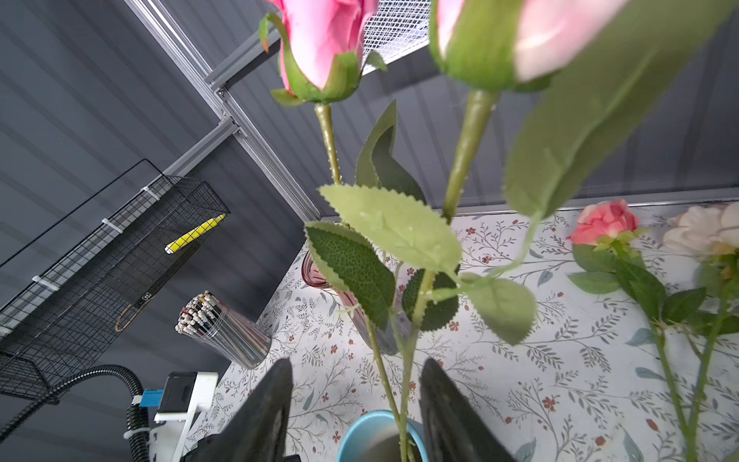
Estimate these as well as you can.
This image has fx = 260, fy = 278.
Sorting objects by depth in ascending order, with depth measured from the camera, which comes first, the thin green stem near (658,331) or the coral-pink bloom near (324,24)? the coral-pink bloom
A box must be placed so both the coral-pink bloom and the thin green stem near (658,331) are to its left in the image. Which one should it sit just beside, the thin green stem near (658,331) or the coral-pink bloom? the thin green stem
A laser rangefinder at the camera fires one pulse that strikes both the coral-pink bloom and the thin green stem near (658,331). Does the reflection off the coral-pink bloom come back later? no
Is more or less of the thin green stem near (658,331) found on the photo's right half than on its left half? more
